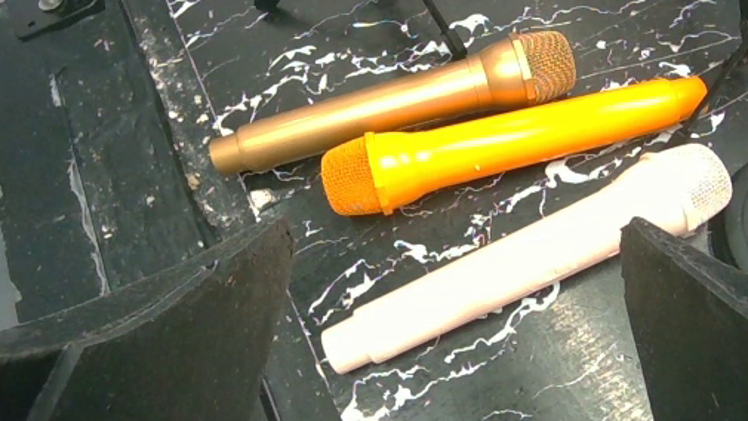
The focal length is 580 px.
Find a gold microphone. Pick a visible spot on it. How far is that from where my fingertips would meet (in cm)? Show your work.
Where the fingertips would meet: pixel (452, 233), depth ≈ 14.9 cm
Gold microphone: pixel (528, 68), depth ≈ 34.8 cm
Forward = object depth - fingertip depth = 34.8 - 14.9 = 19.9 cm
Right of the fingertips ≈ 4.3 cm
Down from the fingertips ≈ -7.2 cm
Distance = √(forward² + right² + down²) = √(19.9² + 4.3² + (-7.2)²) = 21.6 cm
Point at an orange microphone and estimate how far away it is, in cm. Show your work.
Location: (376, 172)
Edge pixels: (325, 183), (686, 117)
Size in the image = √((686 - 325)² + (183 - 117)²) = 367 px
Real size ≈ 21.8 cm
Depth = focal length · real size / size in the image = 580 · 21.8 / 367 = 34.5 cm
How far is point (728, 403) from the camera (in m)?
0.090
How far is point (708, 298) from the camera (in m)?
0.096
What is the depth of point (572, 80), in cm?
35.7
